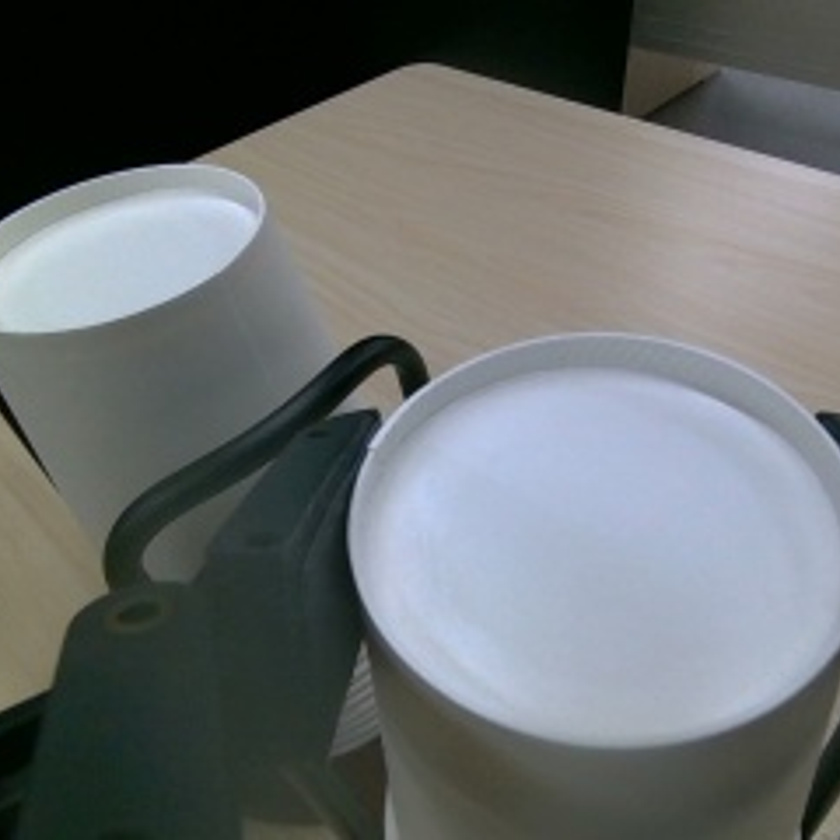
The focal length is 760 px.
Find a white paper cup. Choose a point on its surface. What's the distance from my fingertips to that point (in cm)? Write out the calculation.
Where the fingertips would meet: at (587, 463), depth ≈ 11.2 cm
White paper cup: at (127, 288), depth ≈ 12.2 cm
Ahead = object depth - fingertip depth = 12.2 - 11.2 = 1.0 cm
Right of the fingertips ≈ -7.3 cm
Down from the fingertips ≈ -2.8 cm
Total distance = √(ahead² + right² + down²) = √(1.0² + (-7.3)² + (-2.8)²) = 7.9 cm
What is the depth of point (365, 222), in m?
0.430
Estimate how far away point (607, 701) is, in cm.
6.9
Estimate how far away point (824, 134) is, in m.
1.781
